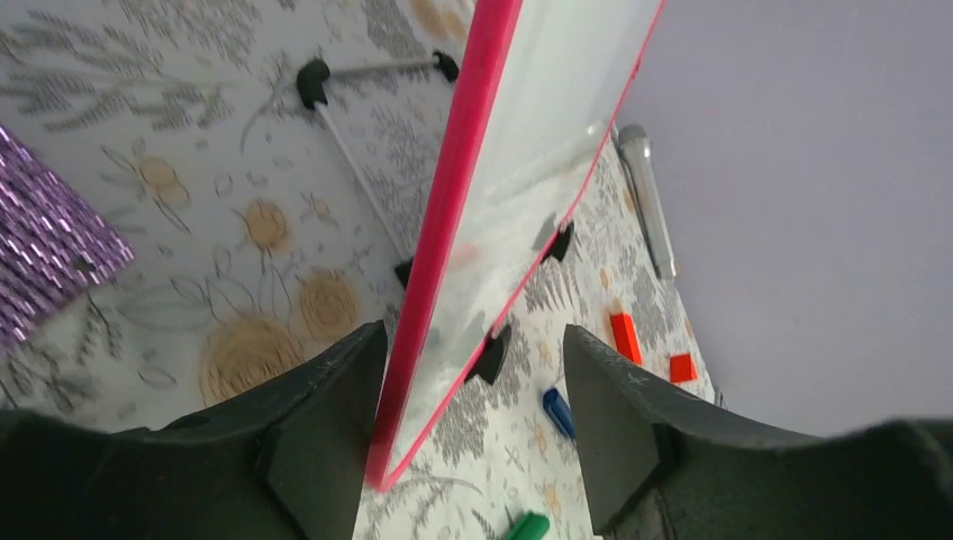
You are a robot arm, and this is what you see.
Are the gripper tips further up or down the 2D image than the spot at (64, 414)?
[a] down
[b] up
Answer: b
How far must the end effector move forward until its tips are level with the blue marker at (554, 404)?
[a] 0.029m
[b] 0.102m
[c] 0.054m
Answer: c
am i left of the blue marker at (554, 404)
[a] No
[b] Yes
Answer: b
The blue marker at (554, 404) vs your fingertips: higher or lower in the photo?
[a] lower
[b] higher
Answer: a
